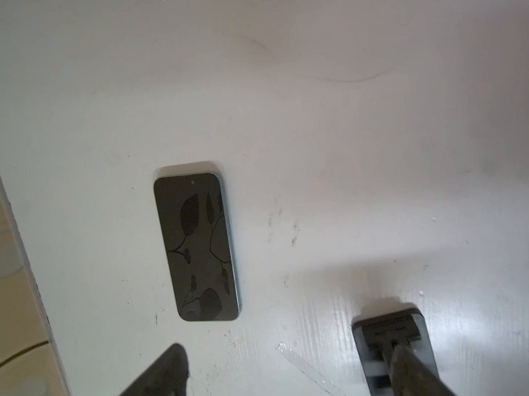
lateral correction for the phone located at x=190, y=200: left
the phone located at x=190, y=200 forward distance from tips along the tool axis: 16 cm
